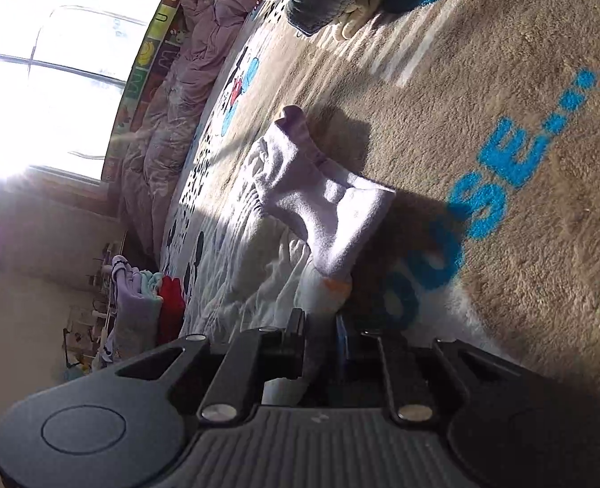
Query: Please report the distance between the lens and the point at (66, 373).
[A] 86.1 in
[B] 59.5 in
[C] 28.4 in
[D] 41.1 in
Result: [B]
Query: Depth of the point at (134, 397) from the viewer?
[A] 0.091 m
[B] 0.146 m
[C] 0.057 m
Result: [C]
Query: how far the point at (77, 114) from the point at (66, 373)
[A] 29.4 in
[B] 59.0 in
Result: [B]
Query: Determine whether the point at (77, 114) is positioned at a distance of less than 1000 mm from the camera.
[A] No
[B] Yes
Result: [A]
